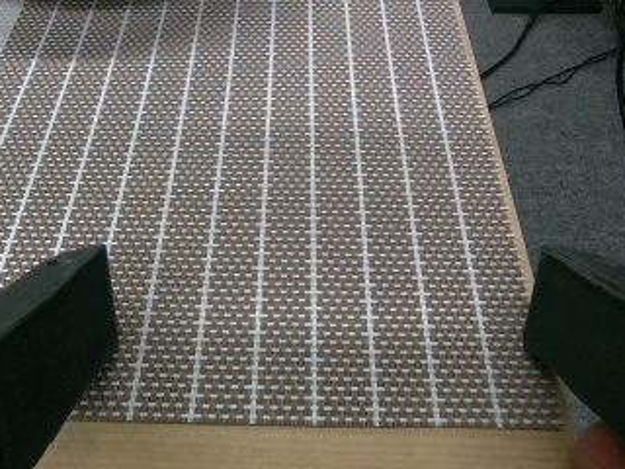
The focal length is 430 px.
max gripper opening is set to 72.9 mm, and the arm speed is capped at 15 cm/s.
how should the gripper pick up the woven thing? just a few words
pinch it gently by an edge
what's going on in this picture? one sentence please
a gripper's two dark fingers are held over a brown woven mat with pale stripes, which lies on a light wooden surface above a grey carpeted floor.
Using depth, how far is the surface at column 346, row 61 from the placemat at column 301, row 225? Answer in mm. Reply in plain English.
A string stretched from the surface at column 346, row 61 to the placemat at column 301, row 225 would measure 62 mm.
Which of the surface at column 467, row 98 and the placemat at column 301, row 225 is the camera farther from? Reply in plain English.
Of the surface at column 467, row 98 and the placemat at column 301, row 225, the camera is farther from the surface at column 467, row 98.
How far is it from the surface at column 467, row 98 over to the surface at column 405, row 397? Answer in mm. Reply in plain English.
The distance from the surface at column 467, row 98 to the surface at column 405, row 397 is 91 mm.
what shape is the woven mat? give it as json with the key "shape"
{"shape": "rectangular"}
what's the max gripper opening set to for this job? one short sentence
the max gripper opening is set to 72.9 mm.
